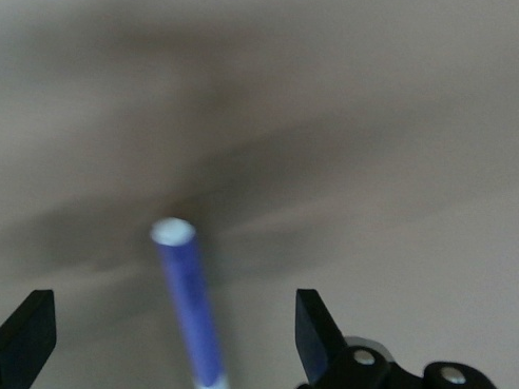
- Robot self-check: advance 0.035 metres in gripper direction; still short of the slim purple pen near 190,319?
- no
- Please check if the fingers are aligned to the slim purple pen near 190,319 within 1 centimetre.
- no
